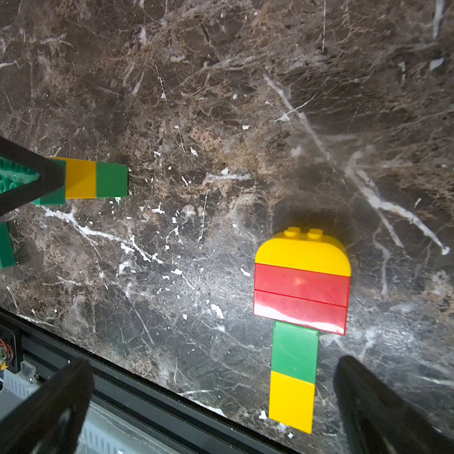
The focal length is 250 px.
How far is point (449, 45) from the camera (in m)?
0.155
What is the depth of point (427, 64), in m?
0.161
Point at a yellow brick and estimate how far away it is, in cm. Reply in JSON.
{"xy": [291, 391], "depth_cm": 19.0}
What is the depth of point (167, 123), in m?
0.246
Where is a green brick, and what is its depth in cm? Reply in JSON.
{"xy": [294, 339], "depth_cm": 18.5}
